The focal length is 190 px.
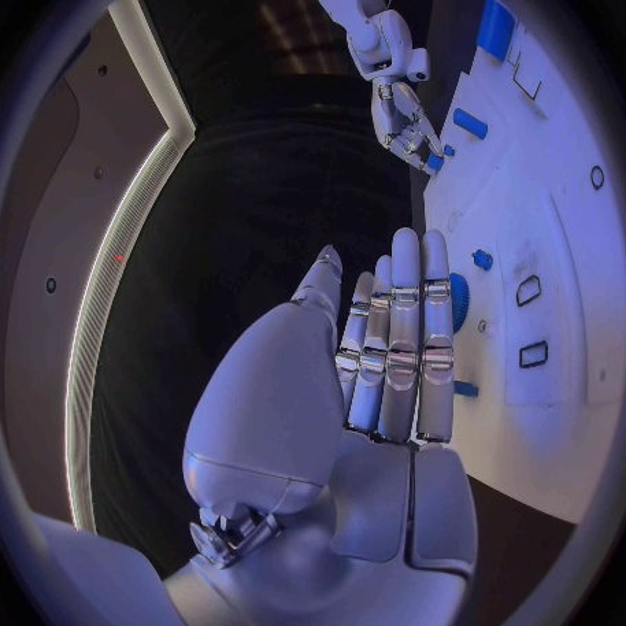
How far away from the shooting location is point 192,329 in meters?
0.685

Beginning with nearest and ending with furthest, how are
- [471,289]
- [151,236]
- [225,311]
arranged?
[471,289] → [225,311] → [151,236]

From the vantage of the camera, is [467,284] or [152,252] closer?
[467,284]

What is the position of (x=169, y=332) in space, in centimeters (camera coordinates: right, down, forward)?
(-65.8, 6.7, 69.8)

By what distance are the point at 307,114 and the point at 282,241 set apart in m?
0.723

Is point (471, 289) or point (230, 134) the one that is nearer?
point (471, 289)

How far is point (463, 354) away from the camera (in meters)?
0.161

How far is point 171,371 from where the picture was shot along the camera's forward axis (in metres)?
0.658

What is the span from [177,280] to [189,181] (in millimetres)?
542

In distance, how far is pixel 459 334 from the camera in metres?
0.174

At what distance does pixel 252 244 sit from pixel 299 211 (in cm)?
21.9

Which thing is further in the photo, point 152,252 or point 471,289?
point 152,252

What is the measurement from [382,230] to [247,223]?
56.2 cm

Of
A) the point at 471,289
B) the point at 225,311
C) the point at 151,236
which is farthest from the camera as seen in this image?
the point at 151,236

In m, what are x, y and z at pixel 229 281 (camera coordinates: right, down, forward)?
(-0.336, -0.103, 0.702)

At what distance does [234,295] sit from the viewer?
0.688m

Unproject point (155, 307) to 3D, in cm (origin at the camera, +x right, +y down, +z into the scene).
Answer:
(-79.1, -2.7, 73.5)

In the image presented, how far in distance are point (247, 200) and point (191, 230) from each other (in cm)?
32.5

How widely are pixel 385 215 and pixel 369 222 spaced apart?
3.05 inches

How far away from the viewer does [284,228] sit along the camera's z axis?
0.715 meters

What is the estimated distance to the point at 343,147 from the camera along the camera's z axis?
0.770 meters

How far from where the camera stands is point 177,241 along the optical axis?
2.599 feet

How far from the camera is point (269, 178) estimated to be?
0.775 metres
